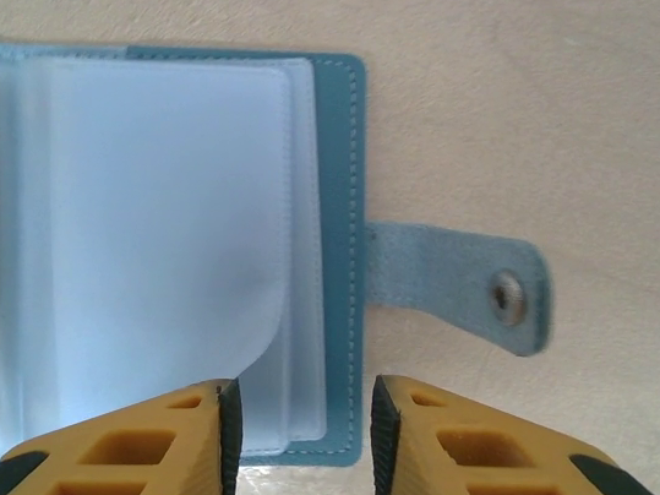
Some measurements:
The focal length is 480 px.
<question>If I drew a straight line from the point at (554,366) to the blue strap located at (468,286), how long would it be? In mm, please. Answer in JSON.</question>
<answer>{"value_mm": 56}</answer>
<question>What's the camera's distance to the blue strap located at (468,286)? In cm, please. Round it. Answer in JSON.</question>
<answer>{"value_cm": 10}</answer>
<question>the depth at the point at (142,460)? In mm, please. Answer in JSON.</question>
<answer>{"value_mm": 74}</answer>
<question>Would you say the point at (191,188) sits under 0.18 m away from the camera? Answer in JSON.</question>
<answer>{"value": true}</answer>
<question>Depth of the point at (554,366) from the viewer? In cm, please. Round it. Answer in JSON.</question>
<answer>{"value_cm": 14}</answer>
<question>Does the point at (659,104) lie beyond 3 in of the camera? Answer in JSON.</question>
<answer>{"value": true}</answer>
